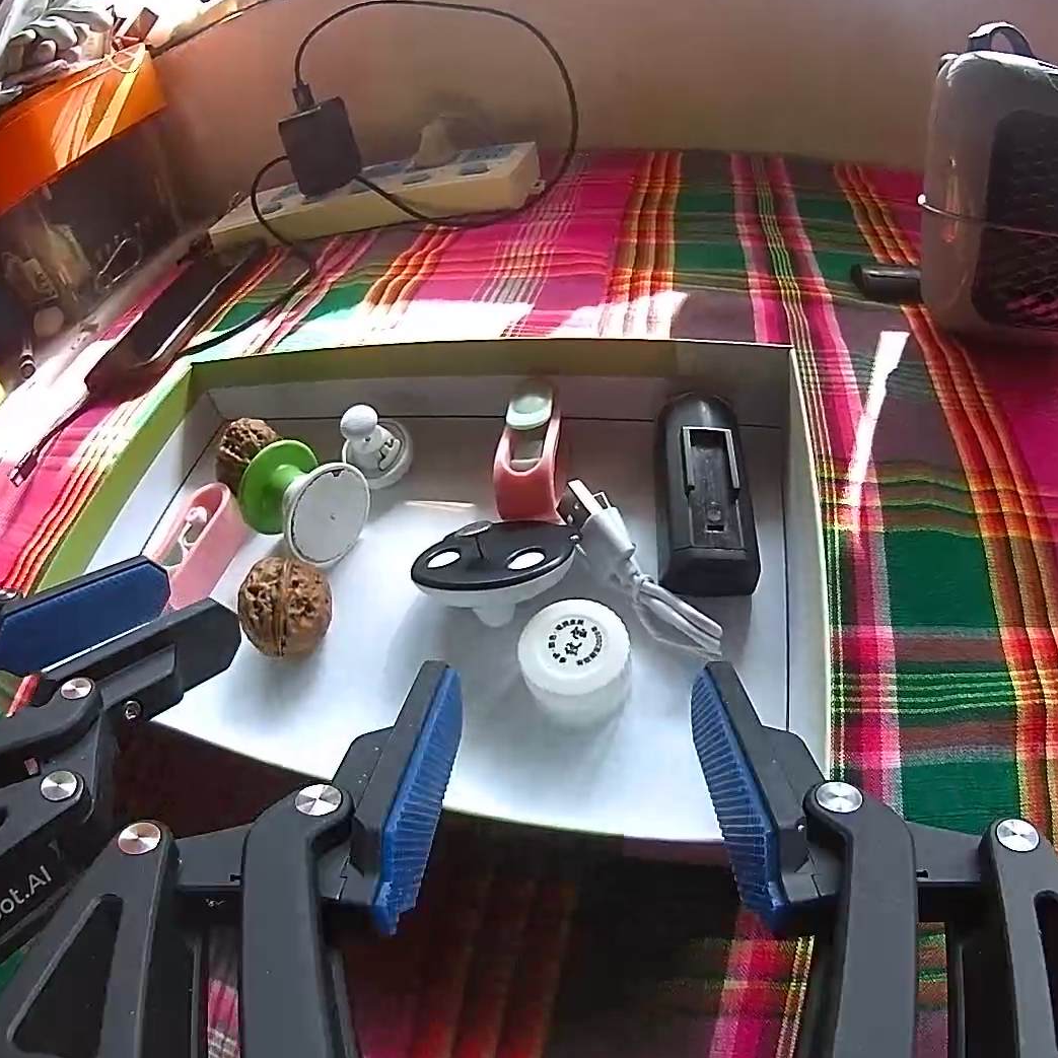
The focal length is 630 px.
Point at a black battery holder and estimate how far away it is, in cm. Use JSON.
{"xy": [705, 500], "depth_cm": 16.6}
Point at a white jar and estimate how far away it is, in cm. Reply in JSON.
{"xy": [575, 657], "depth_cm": 14.4}
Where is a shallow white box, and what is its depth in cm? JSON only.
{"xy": [656, 784], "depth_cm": 14.1}
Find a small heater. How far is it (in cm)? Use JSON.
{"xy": [1031, 207], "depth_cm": 17.4}
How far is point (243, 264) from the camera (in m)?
0.365
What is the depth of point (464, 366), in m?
0.212
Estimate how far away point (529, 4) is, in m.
0.346
